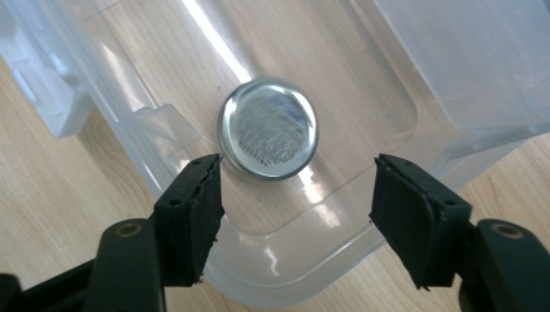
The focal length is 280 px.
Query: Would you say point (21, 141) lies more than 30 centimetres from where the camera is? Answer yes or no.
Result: no
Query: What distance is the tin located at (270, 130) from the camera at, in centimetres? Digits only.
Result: 20.1
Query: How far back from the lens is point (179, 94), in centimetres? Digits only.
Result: 21.3
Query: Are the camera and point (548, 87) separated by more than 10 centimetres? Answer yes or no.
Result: yes
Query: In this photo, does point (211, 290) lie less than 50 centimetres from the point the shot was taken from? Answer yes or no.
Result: yes
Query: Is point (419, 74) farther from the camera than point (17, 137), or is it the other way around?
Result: point (419, 74)
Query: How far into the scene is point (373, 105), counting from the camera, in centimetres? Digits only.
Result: 22.8
